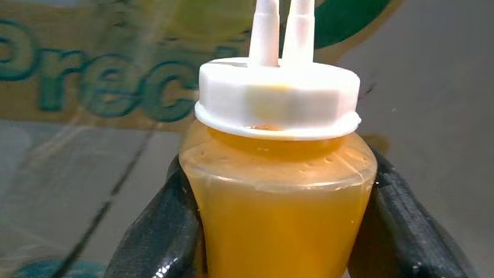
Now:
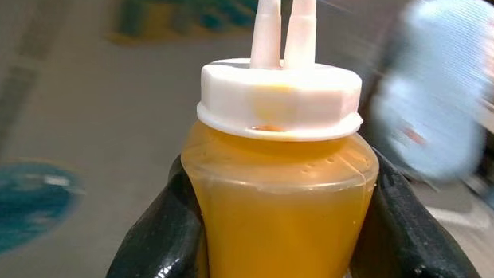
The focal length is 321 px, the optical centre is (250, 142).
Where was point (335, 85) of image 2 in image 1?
on the gripper
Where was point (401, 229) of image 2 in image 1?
on the gripper
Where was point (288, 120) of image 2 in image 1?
moved
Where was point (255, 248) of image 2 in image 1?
moved
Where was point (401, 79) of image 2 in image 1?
out of view
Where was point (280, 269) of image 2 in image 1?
moved
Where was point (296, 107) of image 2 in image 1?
moved
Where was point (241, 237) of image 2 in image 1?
moved
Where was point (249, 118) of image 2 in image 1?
moved
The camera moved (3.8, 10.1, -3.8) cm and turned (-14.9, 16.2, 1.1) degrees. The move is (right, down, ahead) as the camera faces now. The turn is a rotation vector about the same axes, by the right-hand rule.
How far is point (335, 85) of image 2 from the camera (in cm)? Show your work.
Same point in image 1: it moves with the camera, so can't triangulate
Depth ≈ 6.1 cm
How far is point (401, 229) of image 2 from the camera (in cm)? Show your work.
Same point in image 1: it moves with the camera, so can't triangulate
Depth ≈ 6.0 cm
